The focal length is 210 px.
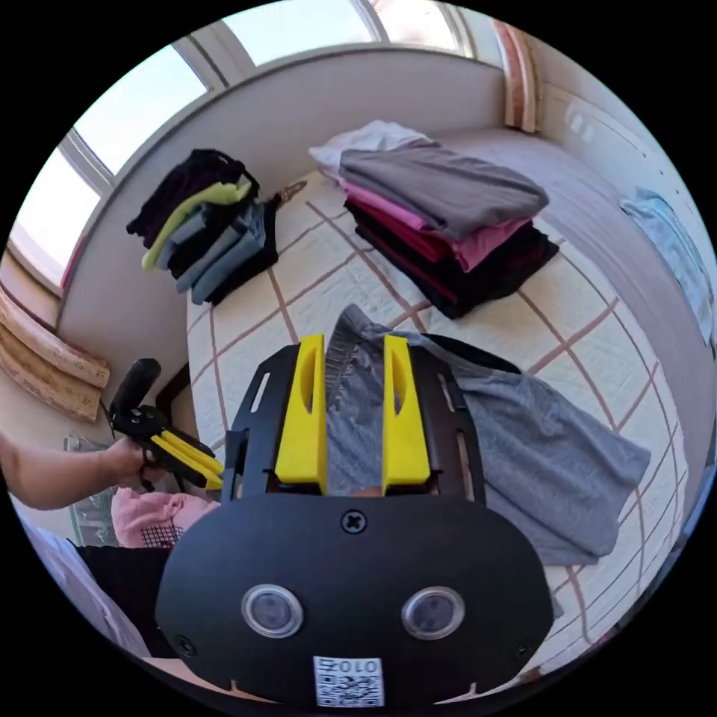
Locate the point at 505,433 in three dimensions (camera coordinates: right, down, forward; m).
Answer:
(0.175, 0.082, 0.205)

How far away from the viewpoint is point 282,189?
613mm

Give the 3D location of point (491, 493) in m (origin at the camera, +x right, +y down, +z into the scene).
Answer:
(0.155, 0.150, 0.187)

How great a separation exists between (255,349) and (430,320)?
12.02 inches

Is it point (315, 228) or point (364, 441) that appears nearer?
point (364, 441)

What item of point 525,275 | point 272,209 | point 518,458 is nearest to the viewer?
point 518,458

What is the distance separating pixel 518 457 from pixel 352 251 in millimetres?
431

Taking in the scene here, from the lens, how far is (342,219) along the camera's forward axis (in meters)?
0.421

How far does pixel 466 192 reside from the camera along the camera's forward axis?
0.181 metres

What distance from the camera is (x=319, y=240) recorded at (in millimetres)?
417

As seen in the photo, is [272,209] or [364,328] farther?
[272,209]

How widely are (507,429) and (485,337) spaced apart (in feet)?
0.414

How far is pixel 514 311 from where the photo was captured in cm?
25.4

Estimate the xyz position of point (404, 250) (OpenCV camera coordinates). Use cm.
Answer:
(6.8, -17.1, 28.1)

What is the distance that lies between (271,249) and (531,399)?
0.575 meters

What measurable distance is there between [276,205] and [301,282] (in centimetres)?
43.9

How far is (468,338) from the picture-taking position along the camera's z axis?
0.263 meters

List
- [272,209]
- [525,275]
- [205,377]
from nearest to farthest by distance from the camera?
1. [525,275]
2. [205,377]
3. [272,209]

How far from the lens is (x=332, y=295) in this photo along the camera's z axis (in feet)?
1.147

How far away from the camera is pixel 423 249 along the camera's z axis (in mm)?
234

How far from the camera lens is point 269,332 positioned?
1.191 feet

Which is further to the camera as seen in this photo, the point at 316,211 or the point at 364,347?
the point at 316,211

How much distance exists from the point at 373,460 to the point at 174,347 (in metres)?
1.383
